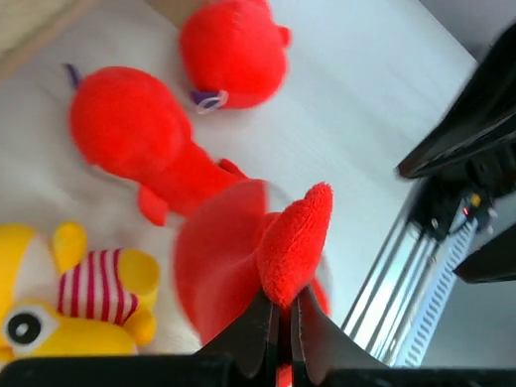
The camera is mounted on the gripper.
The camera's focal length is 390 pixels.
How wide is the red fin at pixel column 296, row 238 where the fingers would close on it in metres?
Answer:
0.019 m
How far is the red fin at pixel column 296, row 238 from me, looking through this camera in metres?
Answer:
0.125 m
